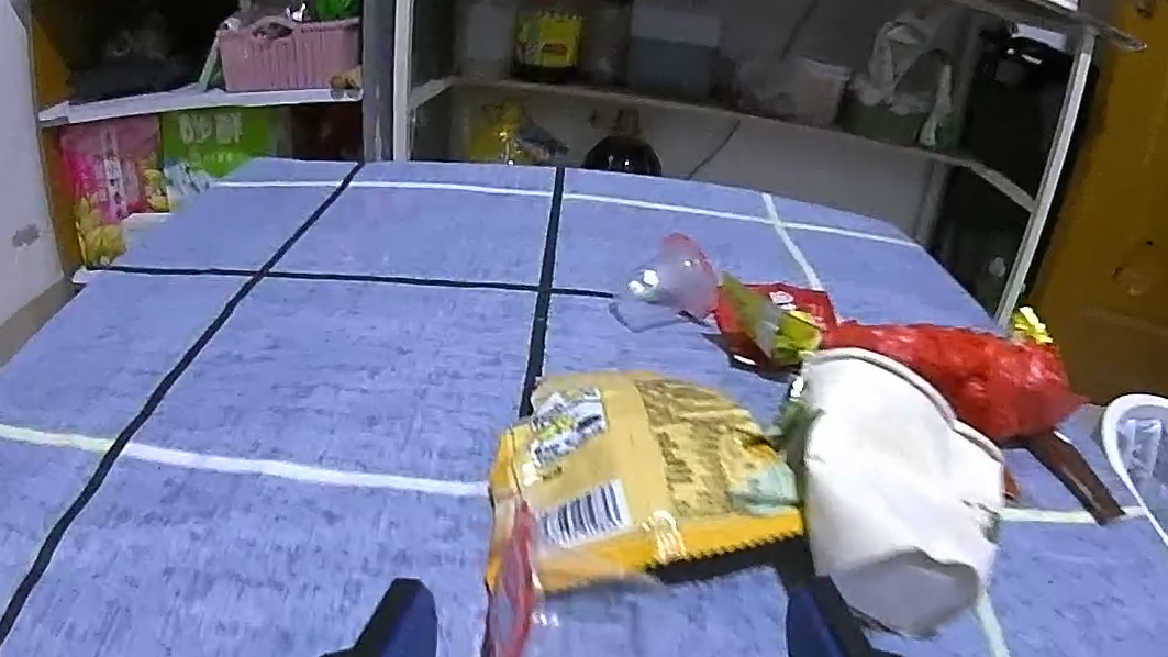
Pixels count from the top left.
Operator: What horizontal direction, left or right, takes the red plastic bag @ (x=1004, y=388) to the yellow snack wrapper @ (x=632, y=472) in this picture?
Robot: left
Operator: Based on the photo, is the yellow snack wrapper too wide to grip with fingers that open to 6.3 cm? True or false?
Robot: true
